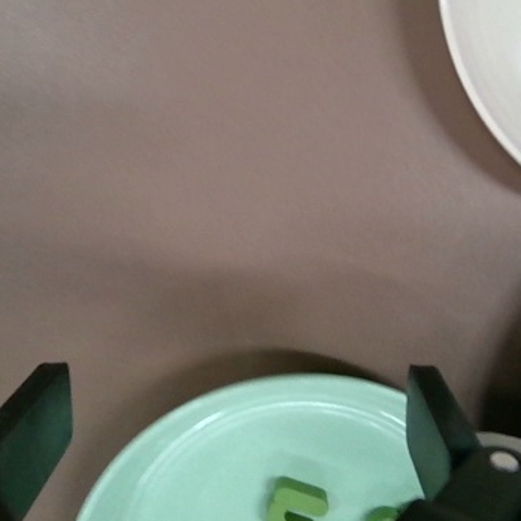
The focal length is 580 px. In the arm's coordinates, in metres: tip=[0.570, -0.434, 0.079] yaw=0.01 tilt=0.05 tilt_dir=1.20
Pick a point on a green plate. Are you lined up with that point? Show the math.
Green plate: pixel (202, 470)
Going straight down, the gripper lands at: (248, 314)
Gap right in the image ≈ -0.022 m
Gap up in the image ≈ -0.067 m
Image right, in the arm's axes = (cos(yaw), sin(yaw)) = (cos(0.01), sin(0.01)) = (1.000, 0.010)
Image up, in the arm's axes = (-sin(yaw), cos(yaw)) = (-0.010, 1.000)
Move = gap right · image right + gap up · image up = -0.022 · (1.000, 0.010) + (-0.067) · (-0.010, 1.000) = (-0.021, -0.067) m
New position = tip + move = (0.570, -0.434) + (-0.021, -0.067) = (0.549, -0.501) m
Length of the move = √((-0.021)² + (-0.067)²) = 0.070 m
Lined up (within 0.02 m)? 0.070 ≥ 0.02, so no
